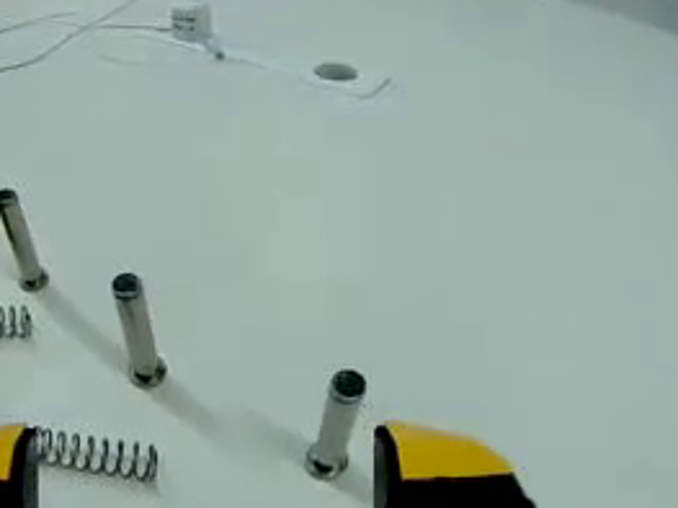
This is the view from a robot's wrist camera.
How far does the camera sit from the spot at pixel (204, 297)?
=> 26.6 centimetres
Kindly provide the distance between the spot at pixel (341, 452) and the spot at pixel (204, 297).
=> 11.2 centimetres
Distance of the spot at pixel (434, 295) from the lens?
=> 28.4 centimetres
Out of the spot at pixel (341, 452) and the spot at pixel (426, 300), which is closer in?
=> the spot at pixel (341, 452)
